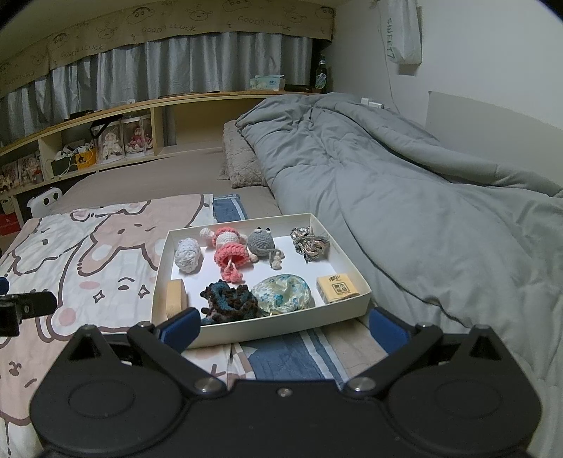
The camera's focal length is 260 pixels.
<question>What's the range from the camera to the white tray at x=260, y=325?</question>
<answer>33 centimetres.</answer>
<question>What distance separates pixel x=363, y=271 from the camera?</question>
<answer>42 centimetres.</answer>
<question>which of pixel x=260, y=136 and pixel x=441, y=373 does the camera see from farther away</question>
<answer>Pixel x=260, y=136.</answer>
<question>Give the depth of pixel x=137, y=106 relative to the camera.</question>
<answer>96 centimetres.</answer>
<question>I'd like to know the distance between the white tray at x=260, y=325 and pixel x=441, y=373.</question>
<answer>30 centimetres.</answer>
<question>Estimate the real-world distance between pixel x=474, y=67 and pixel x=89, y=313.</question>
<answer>121 centimetres.</answer>
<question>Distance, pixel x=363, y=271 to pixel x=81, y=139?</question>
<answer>165 centimetres.</answer>
